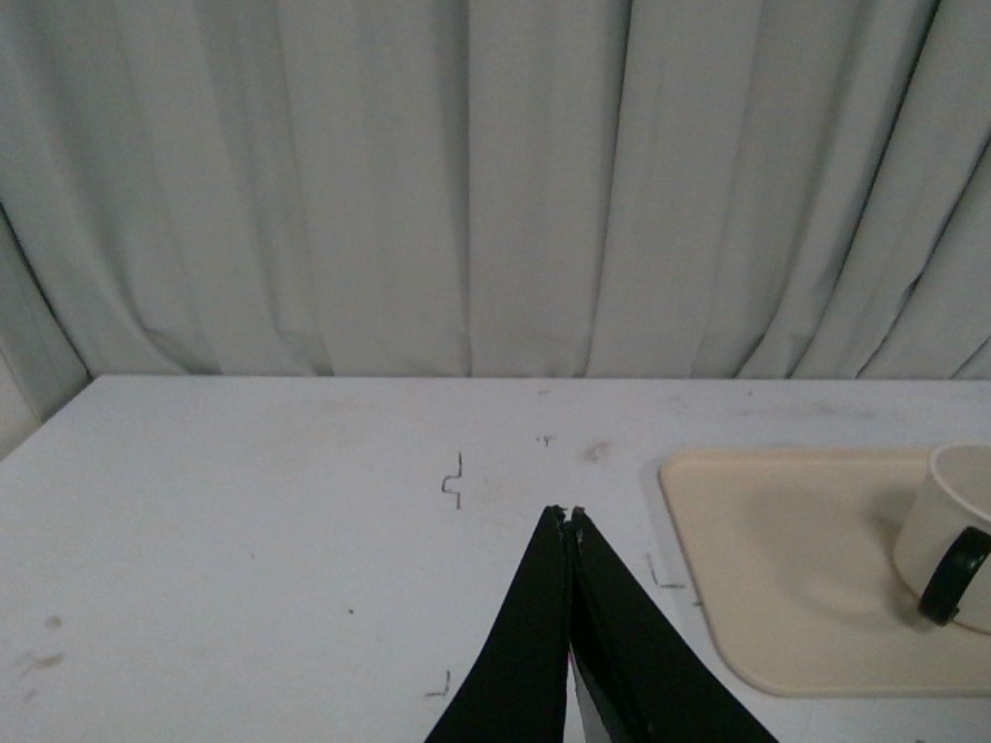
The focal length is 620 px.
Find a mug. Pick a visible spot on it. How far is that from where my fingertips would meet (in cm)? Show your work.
Where the fingertips would meet: at (549, 510), depth ≈ 10.2 cm
Mug: at (945, 540), depth ≈ 36.7 cm
Ahead = object depth − fingertip depth = 36.7 − 10.2 = 26.5 cm
Right of the fingertips ≈ 26.1 cm
Down from the fingertips ≈ 7.5 cm
Straight-line distance = √(ahead² + right² + down²) = √(26.5² + 26.1² + 7.5²) = 37.9 cm
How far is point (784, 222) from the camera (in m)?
0.54
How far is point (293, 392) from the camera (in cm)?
61.7
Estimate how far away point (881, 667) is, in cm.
36.0
